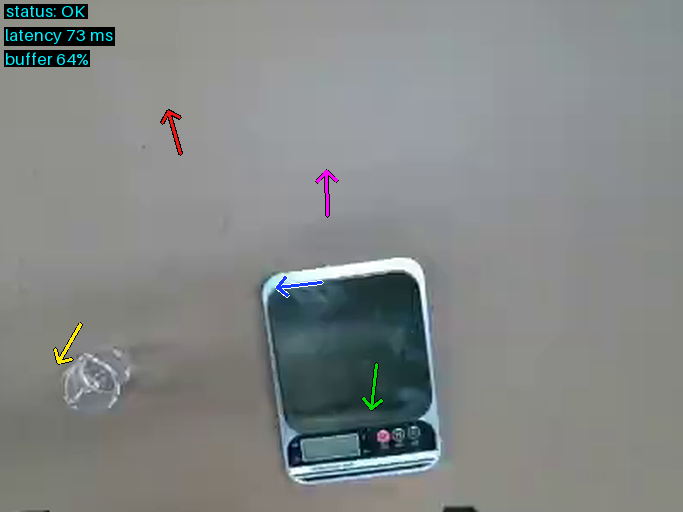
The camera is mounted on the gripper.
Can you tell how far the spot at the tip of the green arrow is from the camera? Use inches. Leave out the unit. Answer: 23.7
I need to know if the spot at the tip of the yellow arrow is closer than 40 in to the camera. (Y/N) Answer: Y.
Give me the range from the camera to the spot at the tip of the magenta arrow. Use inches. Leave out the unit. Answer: 23.6
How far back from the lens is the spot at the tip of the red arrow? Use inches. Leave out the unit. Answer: 23.0
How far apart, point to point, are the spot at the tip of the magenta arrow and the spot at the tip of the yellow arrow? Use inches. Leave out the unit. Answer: 12.1
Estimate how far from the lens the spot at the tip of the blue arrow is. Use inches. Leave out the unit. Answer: 23.1
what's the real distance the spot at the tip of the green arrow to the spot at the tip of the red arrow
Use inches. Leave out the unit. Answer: 12.8
